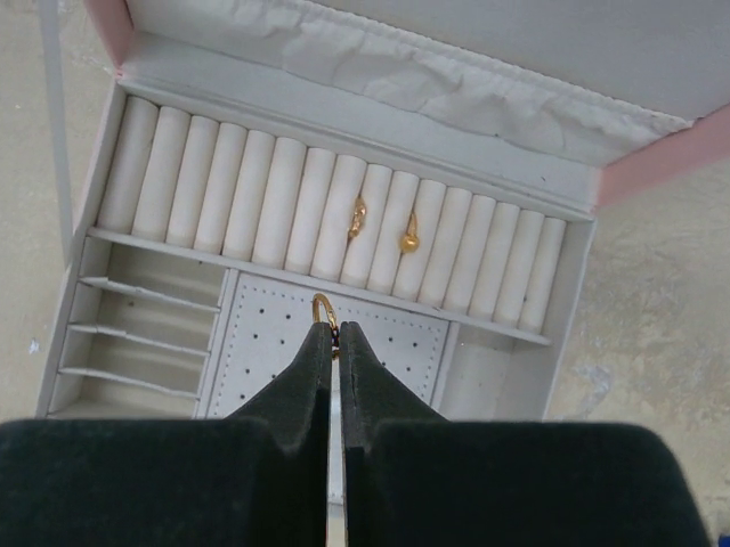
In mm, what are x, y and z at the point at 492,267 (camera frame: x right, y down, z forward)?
(62, -3, 248)

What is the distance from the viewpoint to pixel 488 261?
9.74 inches

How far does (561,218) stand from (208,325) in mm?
178

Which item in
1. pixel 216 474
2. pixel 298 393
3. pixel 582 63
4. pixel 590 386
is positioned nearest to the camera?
pixel 216 474

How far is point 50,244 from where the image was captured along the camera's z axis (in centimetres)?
26.8

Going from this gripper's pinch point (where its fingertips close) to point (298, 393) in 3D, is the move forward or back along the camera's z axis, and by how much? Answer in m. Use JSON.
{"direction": "back", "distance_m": 0.059}

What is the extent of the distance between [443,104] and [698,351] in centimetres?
27.7

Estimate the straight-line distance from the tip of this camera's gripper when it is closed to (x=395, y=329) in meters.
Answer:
0.088

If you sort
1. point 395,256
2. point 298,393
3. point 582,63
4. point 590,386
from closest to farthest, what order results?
point 298,393
point 582,63
point 395,256
point 590,386

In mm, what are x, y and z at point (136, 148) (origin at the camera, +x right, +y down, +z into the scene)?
(-98, -54, 208)

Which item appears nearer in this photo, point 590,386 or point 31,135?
point 31,135

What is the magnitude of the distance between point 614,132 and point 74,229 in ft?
0.727

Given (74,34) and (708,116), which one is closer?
(708,116)

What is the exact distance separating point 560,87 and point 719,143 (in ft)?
0.200

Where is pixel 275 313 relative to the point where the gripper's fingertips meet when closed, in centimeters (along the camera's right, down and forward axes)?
(-3.2, 0.1, 7.3)

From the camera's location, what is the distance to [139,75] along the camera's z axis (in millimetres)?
199

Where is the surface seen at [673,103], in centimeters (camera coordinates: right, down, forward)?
(11.3, -6.2, 18.6)

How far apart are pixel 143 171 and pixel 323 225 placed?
0.272ft

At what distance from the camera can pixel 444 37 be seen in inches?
6.87

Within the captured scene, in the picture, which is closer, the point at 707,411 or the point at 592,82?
the point at 592,82

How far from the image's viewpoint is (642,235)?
34.0 centimetres

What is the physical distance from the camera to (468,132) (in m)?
0.229

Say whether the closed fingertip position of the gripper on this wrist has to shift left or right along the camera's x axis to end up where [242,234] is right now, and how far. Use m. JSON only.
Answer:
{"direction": "left", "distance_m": 0.047}

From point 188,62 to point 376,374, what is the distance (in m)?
0.166

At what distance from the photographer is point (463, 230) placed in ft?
0.804

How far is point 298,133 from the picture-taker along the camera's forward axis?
0.714 feet

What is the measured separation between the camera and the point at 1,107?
0.852ft
